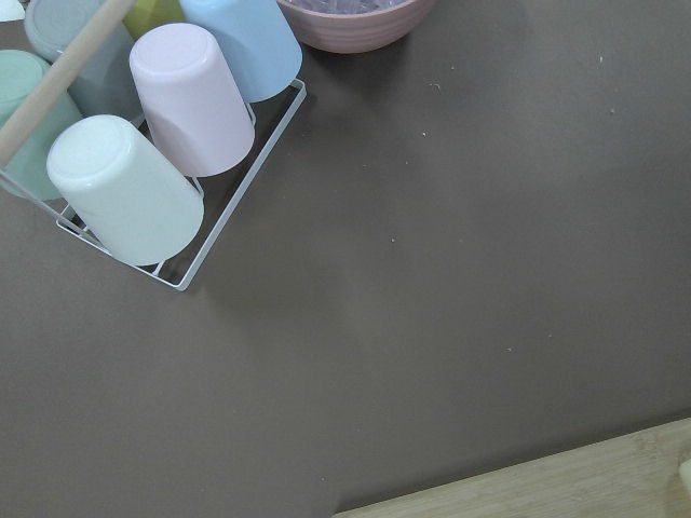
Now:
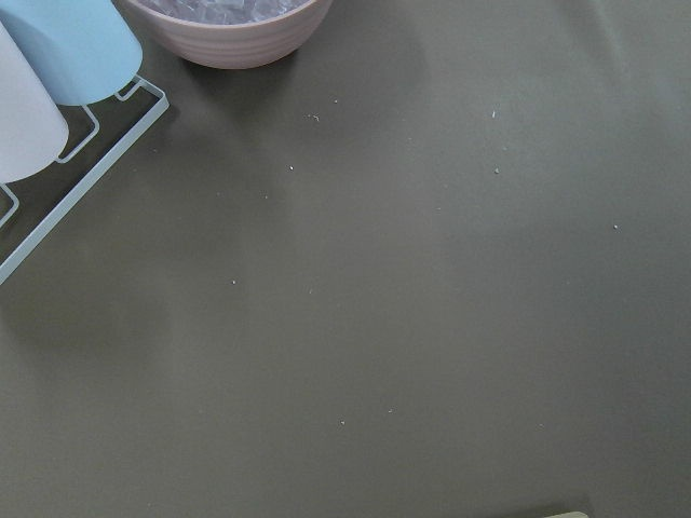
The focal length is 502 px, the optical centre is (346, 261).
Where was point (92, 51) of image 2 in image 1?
[272, 53]
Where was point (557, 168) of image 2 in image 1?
[669, 102]
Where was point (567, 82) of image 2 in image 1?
[666, 18]
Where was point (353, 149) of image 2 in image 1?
[476, 109]
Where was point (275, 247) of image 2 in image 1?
[423, 206]
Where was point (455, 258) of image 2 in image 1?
[586, 196]
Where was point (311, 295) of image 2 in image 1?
[462, 243]
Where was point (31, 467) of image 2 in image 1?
[257, 409]
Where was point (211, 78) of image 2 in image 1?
[337, 64]
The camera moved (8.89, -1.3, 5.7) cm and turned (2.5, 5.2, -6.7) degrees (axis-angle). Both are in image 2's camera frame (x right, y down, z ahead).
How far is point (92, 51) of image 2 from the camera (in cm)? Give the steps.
In image 1: (272, 53)
Lens distortion: small
Corrected for the turn = (272, 53) rotated by (-2.5, -5.2, 6.7) degrees = (250, 65)
Shift in x = 250 - 92 = 158 px
Pixels from centre = 250 - 346 = -96 px
Depth = (focal length * move right - pixels from centre * move ahead) / shift = (502 * 8.89 - (-96) * 5.7) / 158 = (4462.78 - (-547.2)) / 158 = 5009.98 / 158 = 31.7 cm
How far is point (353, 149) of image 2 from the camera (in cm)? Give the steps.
In image 1: (476, 109)
Lens distortion: small
Corrected for the turn = (476, 109) rotated by (-2.5, -5.2, 6.7) degrees = (442, 148)
Shift in x = 442 - 353 = 89 px
Pixels from centre = 442 - 346 = 96 px
Depth = (focal length * move right - pixels from centre * move ahead) / shift = (502 * 8.89 - 96 * 5.7) / 89 = (4462.78 - 547.2) / 89 = 3915.58 / 89 = 44.0 cm
